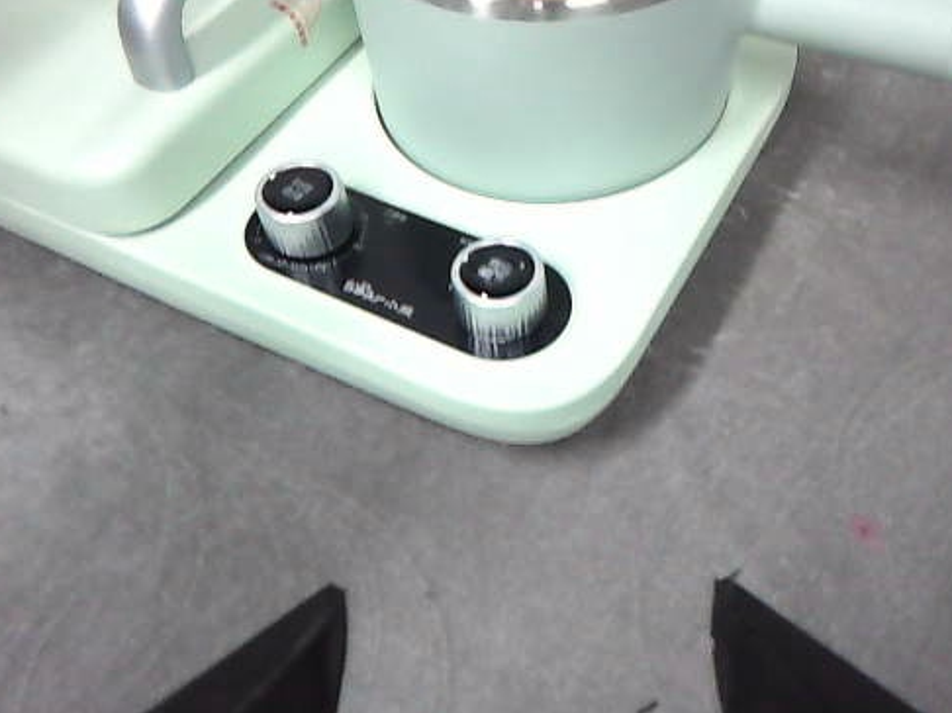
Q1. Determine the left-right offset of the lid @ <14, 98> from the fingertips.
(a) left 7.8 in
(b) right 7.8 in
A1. a

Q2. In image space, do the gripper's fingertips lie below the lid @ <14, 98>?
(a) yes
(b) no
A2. a

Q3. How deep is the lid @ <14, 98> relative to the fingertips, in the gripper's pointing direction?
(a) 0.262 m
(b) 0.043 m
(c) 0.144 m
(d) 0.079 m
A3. a

